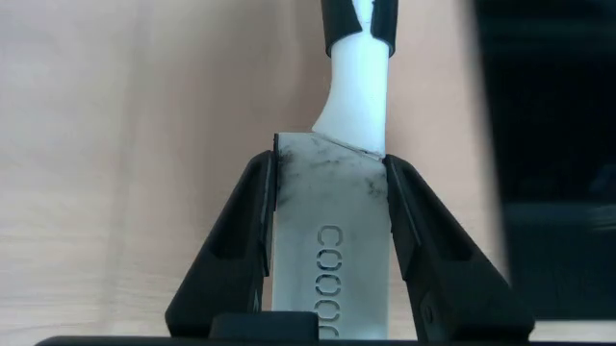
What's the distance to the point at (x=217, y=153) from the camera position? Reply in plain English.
Roughly 20.9 cm from the viewpoint.
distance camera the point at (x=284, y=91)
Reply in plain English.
That's 21.0 cm.
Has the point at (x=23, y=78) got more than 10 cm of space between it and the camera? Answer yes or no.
yes
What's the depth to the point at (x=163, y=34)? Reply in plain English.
Roughly 21.9 cm from the viewpoint.
